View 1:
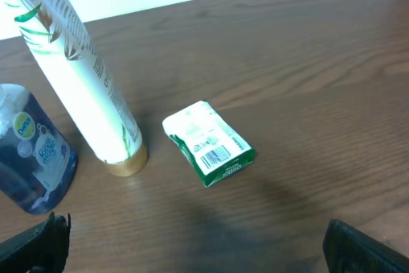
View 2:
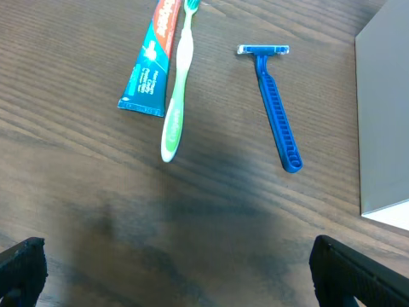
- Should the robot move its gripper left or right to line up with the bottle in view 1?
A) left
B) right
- A
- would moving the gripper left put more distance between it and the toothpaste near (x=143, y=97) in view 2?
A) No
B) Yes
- A
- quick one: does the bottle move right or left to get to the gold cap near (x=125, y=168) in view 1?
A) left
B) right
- B
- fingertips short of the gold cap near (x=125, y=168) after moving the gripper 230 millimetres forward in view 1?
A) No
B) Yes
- A
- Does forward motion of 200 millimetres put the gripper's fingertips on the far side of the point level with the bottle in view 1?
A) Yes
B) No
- A
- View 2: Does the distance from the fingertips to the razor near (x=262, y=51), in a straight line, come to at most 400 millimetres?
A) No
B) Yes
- B
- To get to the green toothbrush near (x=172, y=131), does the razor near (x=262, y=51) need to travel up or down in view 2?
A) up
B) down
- B
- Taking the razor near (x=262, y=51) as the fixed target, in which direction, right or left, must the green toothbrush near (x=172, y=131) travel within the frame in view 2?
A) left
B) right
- B
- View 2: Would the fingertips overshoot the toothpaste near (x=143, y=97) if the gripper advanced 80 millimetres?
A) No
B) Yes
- A
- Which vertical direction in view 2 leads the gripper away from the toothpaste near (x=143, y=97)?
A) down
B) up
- A
